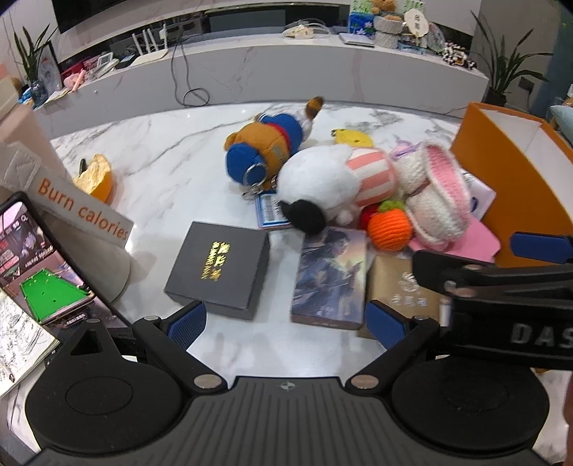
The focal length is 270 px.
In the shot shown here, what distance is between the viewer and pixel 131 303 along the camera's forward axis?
227mm

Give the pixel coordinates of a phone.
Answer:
[32,265]

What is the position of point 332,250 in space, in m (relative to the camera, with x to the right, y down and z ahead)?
(0.038, 0.008, 0.230)

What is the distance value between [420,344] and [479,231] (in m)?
0.240

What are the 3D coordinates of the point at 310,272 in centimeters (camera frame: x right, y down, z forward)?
(1.8, 2.6, 21.9)

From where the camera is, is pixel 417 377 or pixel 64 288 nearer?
pixel 417 377

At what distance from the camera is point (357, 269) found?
0.220m

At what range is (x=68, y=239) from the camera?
148mm

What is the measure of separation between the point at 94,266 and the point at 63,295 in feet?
0.150

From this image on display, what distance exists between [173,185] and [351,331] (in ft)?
0.875

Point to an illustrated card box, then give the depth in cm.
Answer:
(330,276), 21.7 cm

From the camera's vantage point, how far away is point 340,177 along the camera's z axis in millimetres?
216

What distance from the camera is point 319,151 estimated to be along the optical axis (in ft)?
0.752

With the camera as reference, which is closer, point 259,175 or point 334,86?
point 259,175

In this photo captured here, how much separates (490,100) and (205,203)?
5.623ft

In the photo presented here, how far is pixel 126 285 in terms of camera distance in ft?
0.779

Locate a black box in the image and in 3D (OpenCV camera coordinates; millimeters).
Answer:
(218, 269), at (-56, 23, 210)

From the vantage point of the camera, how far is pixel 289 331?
21.5 cm

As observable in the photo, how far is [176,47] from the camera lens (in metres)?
1.017

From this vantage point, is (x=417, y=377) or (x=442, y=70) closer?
(x=417, y=377)
